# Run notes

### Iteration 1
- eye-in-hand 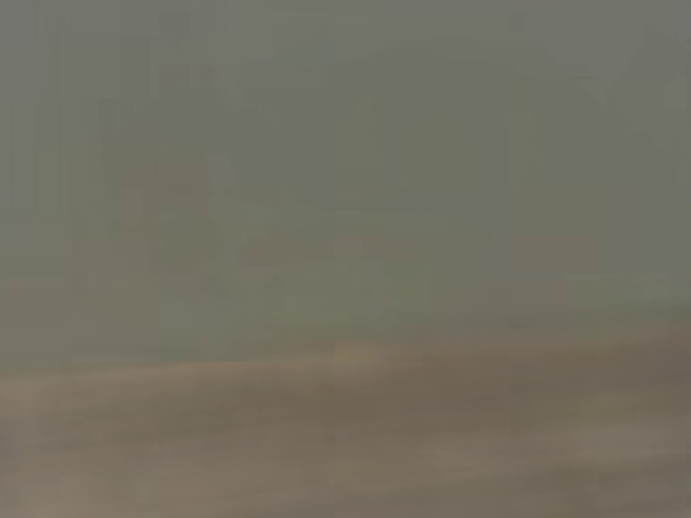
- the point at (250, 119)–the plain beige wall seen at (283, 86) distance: 3 cm.

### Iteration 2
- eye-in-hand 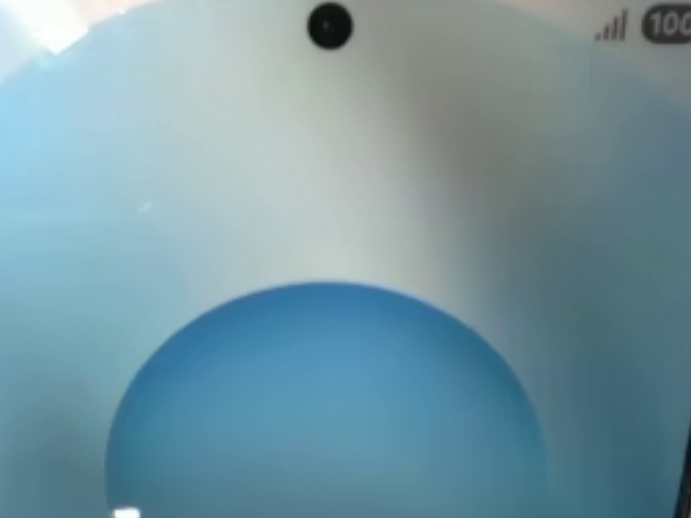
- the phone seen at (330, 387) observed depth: 8 cm.
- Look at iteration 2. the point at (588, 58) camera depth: 7 cm.

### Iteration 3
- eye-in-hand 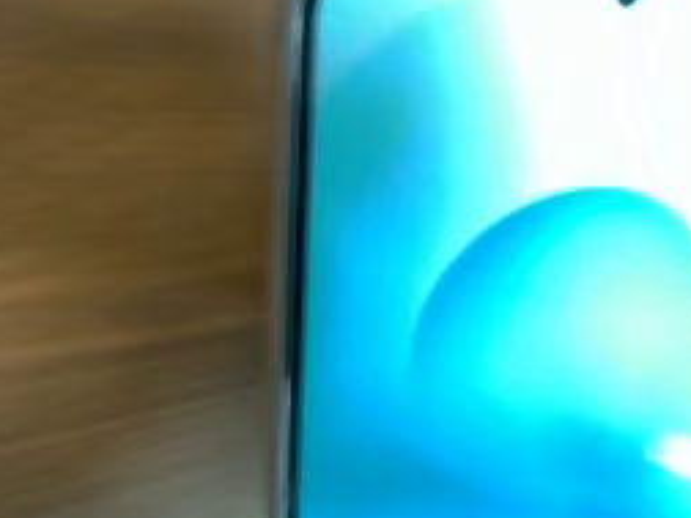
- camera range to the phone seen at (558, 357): 10 cm.
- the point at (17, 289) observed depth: 15 cm.

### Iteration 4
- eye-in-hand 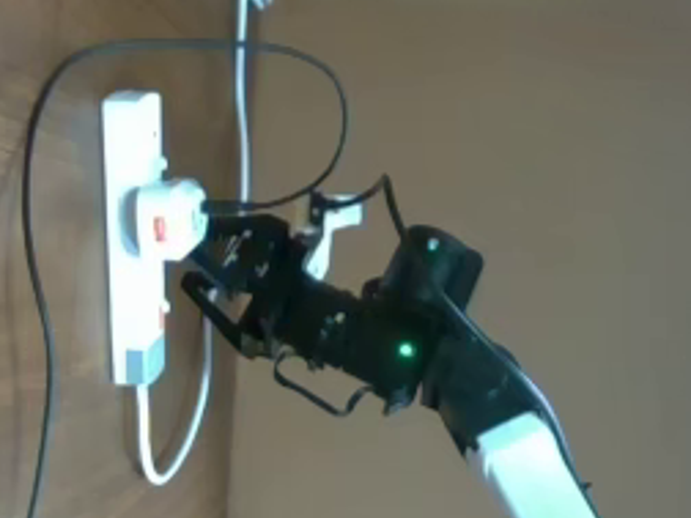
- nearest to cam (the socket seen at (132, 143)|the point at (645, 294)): The socket seen at (132, 143).
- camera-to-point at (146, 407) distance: 68 cm.

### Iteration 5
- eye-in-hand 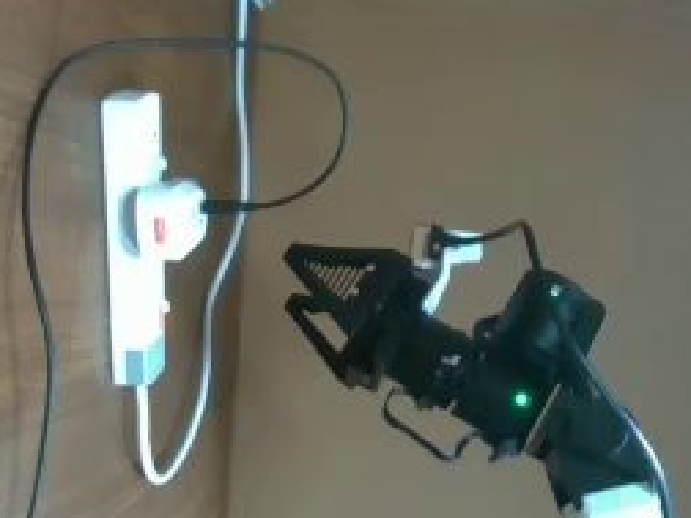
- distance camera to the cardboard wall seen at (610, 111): 96 cm.
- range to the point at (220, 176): 88 cm.
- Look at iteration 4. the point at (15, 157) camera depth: 46 cm.
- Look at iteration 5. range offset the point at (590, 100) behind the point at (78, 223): 41 cm.
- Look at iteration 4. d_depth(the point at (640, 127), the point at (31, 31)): 49 cm.
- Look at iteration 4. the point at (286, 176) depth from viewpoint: 100 cm.
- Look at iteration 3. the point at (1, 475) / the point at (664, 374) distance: 11 cm.
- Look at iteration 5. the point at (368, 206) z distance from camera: 99 cm.
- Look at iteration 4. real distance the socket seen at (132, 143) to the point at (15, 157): 13 cm.
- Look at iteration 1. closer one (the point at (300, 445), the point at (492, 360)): The point at (300, 445).
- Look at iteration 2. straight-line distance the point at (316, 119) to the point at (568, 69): 2 cm.
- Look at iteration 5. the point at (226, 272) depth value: 94 cm.
